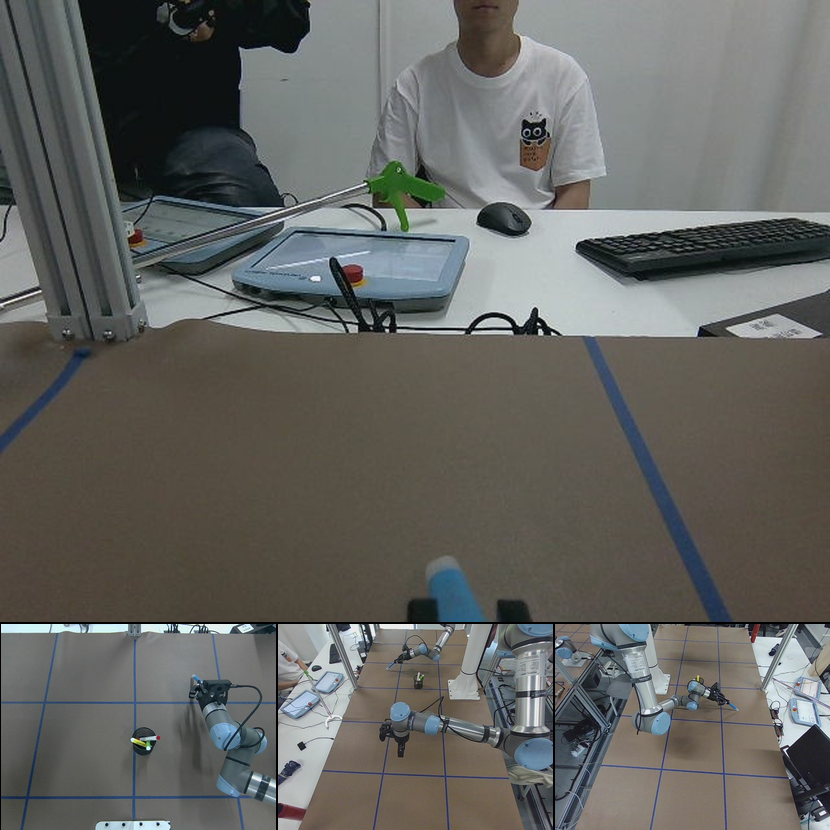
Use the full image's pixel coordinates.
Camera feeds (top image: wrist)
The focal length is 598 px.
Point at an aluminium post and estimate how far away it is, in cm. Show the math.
Position in the image: (64, 169)
Opposite edges: (12, 182), (109, 160)
Span in the image = sqrt((109 - 12)^2 + (182 - 160)^2) = 99 px
Real span: about 6.8 cm
Distance from the camera = focal length * real span / span in the image = 598 * 6.8 / 99 = 41.1 cm
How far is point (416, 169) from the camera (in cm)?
144.7
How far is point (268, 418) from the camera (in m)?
0.401
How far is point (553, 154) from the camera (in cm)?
140.1
